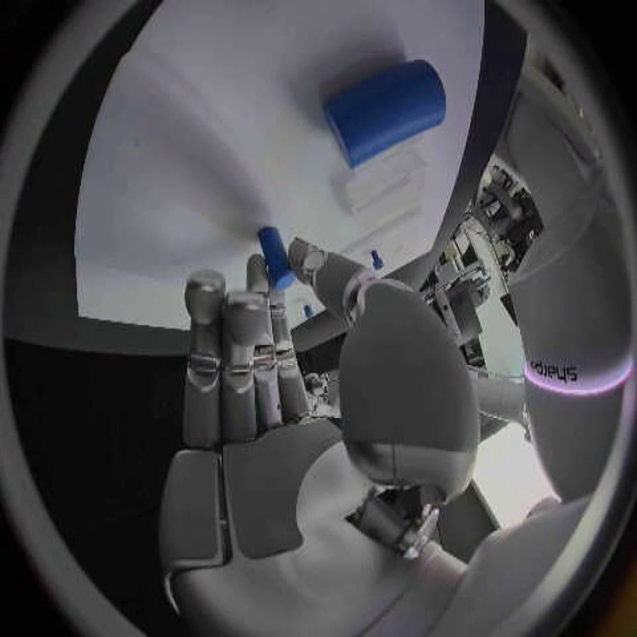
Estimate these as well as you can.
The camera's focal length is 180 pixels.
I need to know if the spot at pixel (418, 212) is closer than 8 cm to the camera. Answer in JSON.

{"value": false}

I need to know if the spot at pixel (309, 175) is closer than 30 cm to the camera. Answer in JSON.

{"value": true}

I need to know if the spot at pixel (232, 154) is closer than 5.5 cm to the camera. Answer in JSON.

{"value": false}

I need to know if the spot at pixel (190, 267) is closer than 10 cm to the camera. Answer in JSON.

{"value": false}

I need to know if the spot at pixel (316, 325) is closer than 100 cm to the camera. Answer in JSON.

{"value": true}

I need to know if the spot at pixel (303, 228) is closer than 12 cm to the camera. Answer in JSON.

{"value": false}

